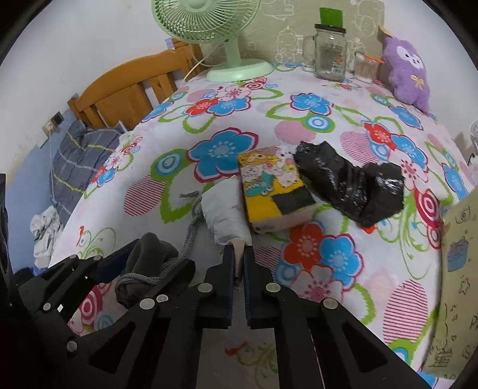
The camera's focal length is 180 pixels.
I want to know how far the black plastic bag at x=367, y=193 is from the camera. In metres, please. The camera is 0.115m from the black plastic bag at x=367, y=193.
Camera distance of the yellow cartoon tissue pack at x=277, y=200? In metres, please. The depth is 0.131m.
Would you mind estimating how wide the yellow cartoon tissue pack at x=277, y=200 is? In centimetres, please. Around 4.8cm across.
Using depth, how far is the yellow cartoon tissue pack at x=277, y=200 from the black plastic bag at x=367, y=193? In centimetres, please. approx 7.2cm
